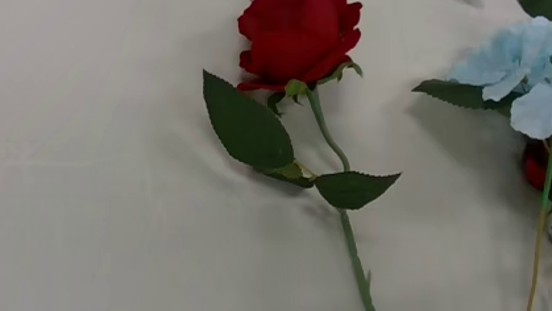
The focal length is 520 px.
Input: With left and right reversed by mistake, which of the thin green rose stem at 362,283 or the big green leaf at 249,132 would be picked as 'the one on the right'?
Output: The big green leaf
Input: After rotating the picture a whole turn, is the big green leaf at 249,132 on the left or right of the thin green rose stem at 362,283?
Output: Left
